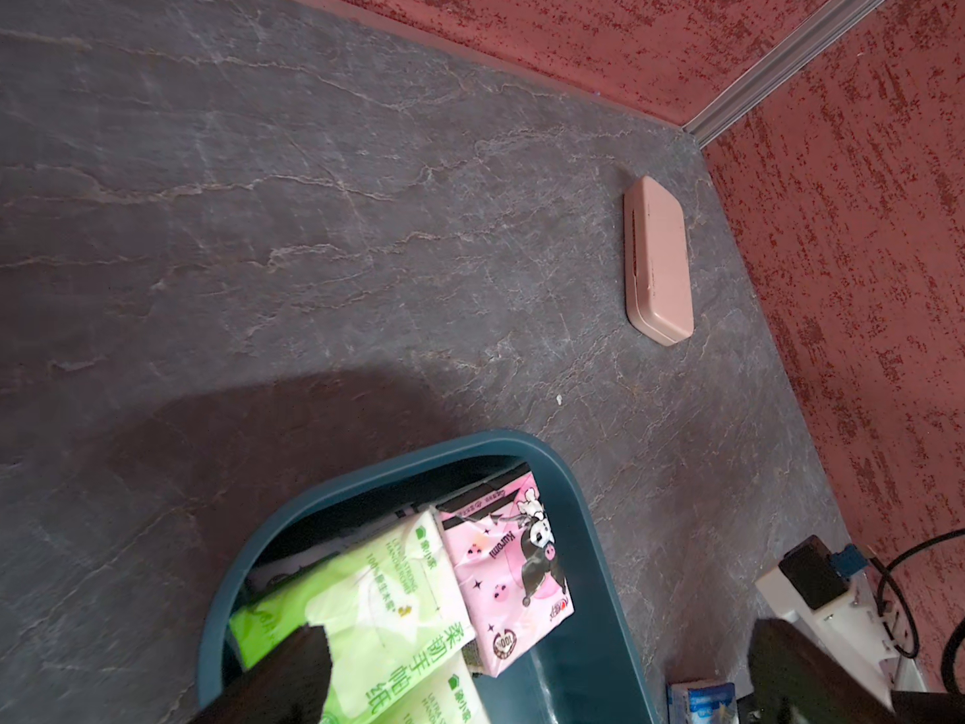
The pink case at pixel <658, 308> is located 0.350 metres from the end effector's fingertips.
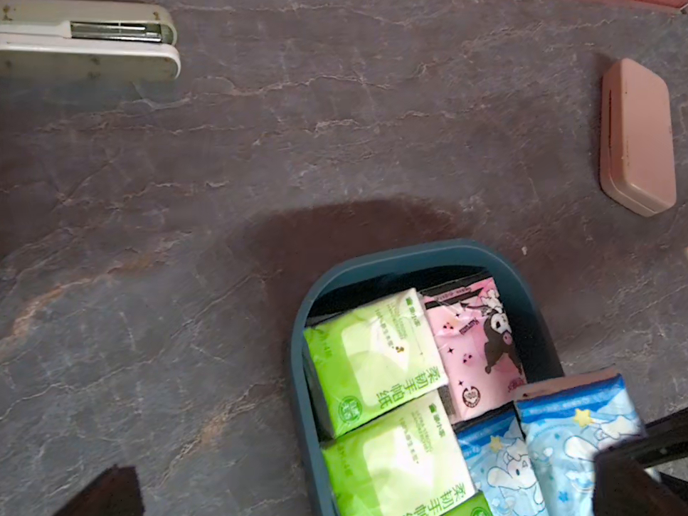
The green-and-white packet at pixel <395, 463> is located 0.161 metres from the end effector's fingertips.
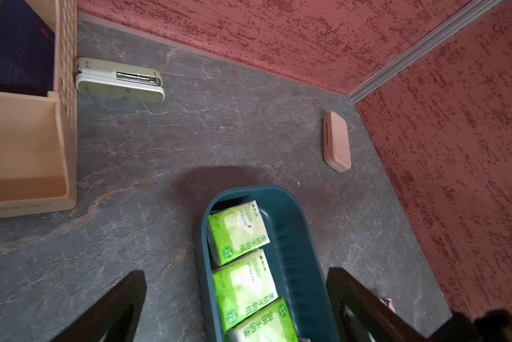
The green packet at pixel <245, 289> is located 0.135 metres from the end effector's fingertips.
